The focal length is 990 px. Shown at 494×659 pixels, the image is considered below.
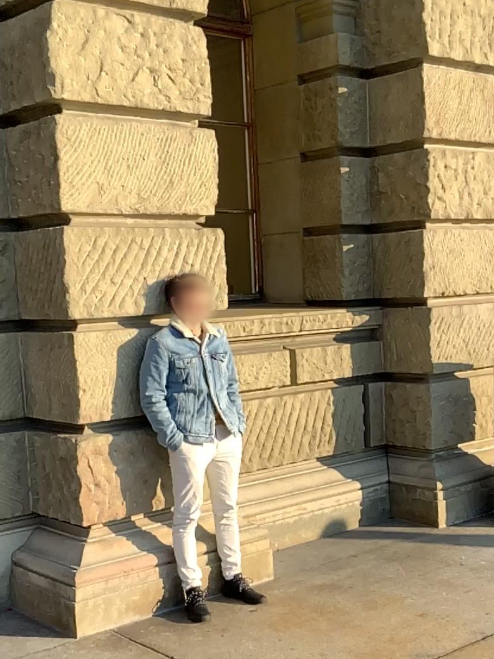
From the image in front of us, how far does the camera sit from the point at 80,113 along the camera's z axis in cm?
487

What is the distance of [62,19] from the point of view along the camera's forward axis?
484cm

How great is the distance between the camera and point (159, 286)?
16.3 feet

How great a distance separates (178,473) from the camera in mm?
4923

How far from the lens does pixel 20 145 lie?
196 inches

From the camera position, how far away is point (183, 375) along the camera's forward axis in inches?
194

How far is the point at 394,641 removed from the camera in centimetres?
442

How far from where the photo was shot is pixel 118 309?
4955 millimetres

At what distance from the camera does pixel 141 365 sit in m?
4.96
